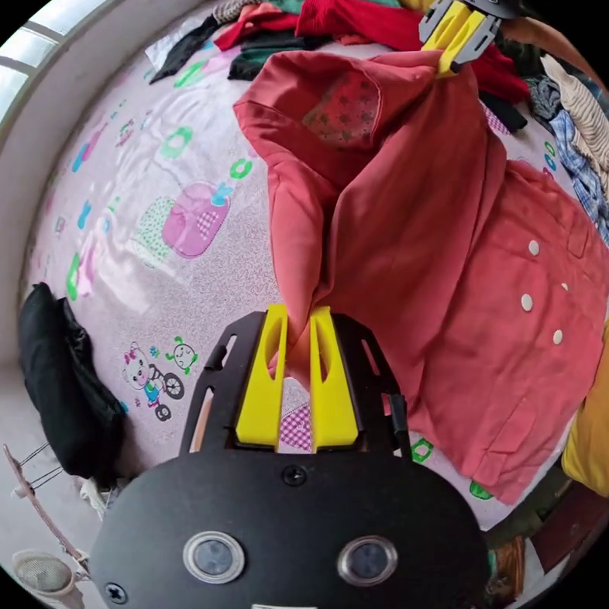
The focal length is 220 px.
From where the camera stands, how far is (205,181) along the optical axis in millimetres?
357

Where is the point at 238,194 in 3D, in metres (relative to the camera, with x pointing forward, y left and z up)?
(0.344, 0.114, 0.196)

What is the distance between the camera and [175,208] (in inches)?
14.49

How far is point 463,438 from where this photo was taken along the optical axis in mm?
252

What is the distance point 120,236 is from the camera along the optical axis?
0.399 meters

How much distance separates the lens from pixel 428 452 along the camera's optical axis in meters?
0.274

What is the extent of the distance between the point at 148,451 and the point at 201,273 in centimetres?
49.7

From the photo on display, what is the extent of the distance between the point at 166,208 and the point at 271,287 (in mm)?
299

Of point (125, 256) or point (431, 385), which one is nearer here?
point (431, 385)

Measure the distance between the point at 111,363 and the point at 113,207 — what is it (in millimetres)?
422

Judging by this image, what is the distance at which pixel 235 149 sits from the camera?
34.7 centimetres

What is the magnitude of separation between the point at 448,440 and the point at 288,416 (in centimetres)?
26.8

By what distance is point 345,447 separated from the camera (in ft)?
0.200

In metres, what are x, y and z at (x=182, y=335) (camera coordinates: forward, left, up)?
(0.363, 0.227, -0.056)

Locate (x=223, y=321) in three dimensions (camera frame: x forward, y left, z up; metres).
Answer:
(0.346, 0.135, -0.029)

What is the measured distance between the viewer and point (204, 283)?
35.3 cm

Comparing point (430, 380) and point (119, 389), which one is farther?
point (119, 389)

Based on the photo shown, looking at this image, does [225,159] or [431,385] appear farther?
[225,159]

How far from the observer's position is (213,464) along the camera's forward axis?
4.5 centimetres

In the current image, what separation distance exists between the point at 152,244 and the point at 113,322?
0.755 ft

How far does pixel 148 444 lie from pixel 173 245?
0.498 meters
